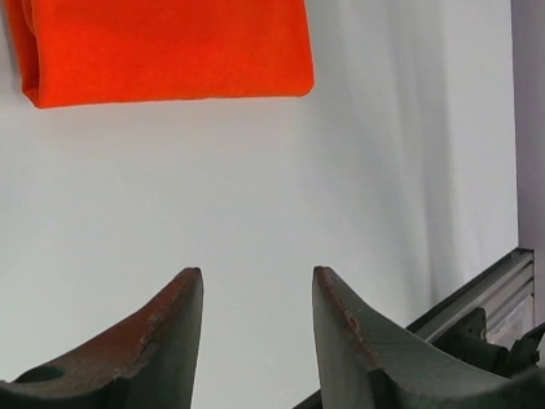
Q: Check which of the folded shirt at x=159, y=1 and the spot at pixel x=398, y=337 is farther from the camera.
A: The folded shirt at x=159, y=1.
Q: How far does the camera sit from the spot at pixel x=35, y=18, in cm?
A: 25.4 centimetres.
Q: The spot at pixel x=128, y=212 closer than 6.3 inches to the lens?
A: No.
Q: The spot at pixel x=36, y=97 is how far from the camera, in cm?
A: 26.7 centimetres.
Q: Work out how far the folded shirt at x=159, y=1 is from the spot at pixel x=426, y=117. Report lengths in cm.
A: 36.7 centimetres.
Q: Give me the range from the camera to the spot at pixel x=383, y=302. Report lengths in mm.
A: 537 millimetres.
